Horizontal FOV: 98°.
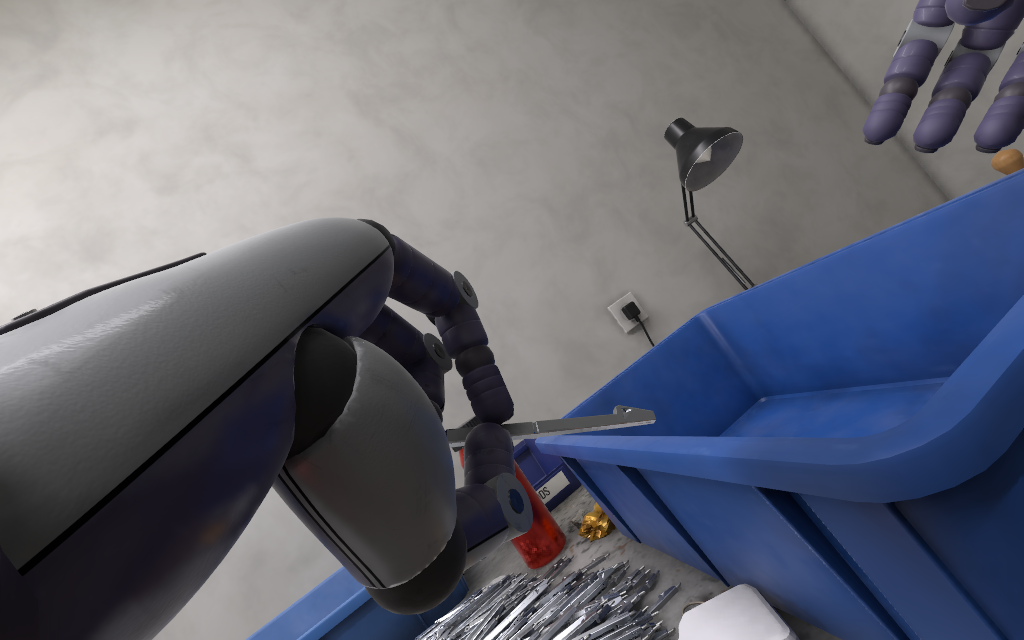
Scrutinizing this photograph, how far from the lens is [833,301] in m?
0.434

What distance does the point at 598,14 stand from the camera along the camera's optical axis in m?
1.429

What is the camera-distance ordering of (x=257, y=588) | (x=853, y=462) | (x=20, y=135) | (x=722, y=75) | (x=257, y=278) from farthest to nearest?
(x=722, y=75), (x=20, y=135), (x=257, y=588), (x=853, y=462), (x=257, y=278)

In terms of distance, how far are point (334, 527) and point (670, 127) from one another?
3.308ft

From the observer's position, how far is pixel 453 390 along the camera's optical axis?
1072mm

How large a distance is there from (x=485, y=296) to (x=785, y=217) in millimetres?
974

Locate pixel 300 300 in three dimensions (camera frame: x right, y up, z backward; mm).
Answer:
(-38, 4, -81)

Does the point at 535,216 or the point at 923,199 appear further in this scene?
the point at 923,199

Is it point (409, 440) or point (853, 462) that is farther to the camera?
point (853, 462)

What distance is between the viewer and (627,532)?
47.0cm

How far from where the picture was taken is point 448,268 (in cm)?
114.1

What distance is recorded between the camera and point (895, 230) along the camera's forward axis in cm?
36.1

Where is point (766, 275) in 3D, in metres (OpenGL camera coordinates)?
(0.748, 0.131, -1.313)

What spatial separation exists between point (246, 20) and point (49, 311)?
1537 mm

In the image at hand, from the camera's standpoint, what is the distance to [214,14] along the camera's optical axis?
1.186 metres

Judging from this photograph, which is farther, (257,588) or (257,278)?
(257,588)

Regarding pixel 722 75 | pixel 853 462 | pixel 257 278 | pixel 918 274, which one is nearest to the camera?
pixel 257 278

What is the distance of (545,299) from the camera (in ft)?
3.836

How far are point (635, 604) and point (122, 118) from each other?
1.454m

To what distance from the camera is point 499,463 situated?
0.146m

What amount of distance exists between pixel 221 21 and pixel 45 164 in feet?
1.811

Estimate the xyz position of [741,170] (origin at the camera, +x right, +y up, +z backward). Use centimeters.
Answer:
(71.3, 46.4, -138.7)

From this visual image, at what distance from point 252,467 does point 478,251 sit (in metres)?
1.125
